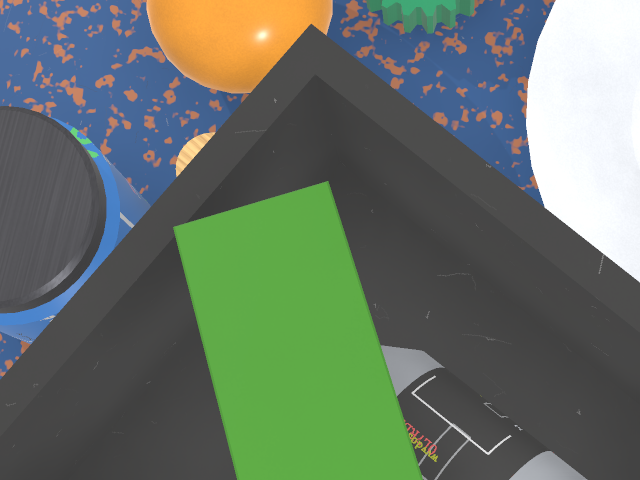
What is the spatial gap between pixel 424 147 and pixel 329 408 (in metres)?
0.10

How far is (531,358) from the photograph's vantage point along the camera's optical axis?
21.63 inches

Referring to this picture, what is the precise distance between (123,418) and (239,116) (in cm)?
16.0

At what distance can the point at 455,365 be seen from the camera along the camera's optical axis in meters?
0.55

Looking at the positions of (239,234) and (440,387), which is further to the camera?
(440,387)

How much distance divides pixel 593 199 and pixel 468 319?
68 millimetres

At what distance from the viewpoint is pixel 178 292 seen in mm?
501

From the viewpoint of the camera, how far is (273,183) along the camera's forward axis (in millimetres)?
507

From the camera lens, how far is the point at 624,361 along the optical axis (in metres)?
0.49

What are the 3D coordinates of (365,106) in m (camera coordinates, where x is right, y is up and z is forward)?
(0.015, 0.043, 0.453)

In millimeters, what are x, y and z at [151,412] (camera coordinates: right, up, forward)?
(-67, -68, 558)

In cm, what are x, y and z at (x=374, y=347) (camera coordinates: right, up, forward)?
(1.6, -3.1, 40.8)

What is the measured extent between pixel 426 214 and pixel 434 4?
9.2cm

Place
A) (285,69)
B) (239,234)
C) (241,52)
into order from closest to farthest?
1. (239,234)
2. (285,69)
3. (241,52)

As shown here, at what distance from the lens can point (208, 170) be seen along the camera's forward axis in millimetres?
454

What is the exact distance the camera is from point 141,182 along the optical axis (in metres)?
0.58

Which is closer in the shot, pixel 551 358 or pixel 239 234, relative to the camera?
pixel 239 234

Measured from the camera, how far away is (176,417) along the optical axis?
1.827 feet

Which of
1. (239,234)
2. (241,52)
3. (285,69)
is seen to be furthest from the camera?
(241,52)

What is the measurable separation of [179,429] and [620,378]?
0.17 m

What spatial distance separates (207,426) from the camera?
0.56m

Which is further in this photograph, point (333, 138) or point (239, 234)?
point (333, 138)

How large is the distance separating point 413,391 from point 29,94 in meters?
0.23
